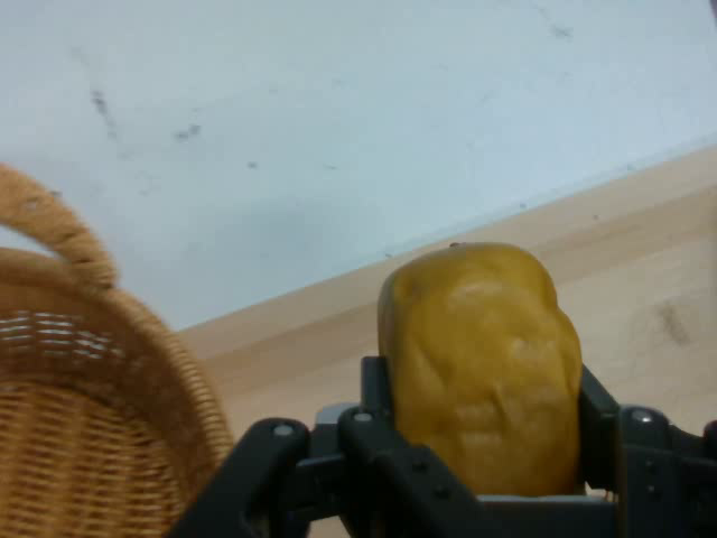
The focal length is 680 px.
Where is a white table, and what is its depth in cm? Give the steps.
Position in the image: (337, 135)
Edge pixels: (12, 164), (650, 164)
Size in pixels = 650 − 12 = 638 px
True size ≈ 36.1 cm
Distance from the camera = focal length × true size ÷ size in pixels = 680 × 36.1 ÷ 638 = 38.5 cm
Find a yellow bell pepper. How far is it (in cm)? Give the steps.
Position in the image: (482, 359)
Edge pixels: (389, 369), (580, 369)
Size in pixels = 580 − 389 = 191 px
True size ≈ 4.4 cm
Distance from the camera = focal length × true size ÷ size in pixels = 680 × 4.4 ÷ 191 = 15.7 cm
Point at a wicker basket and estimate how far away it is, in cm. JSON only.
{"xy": [78, 416], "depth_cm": 33.3}
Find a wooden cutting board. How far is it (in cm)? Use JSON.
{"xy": [627, 270], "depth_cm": 35.0}
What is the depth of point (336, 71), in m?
0.405
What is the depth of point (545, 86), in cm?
39.2
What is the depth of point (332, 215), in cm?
37.5
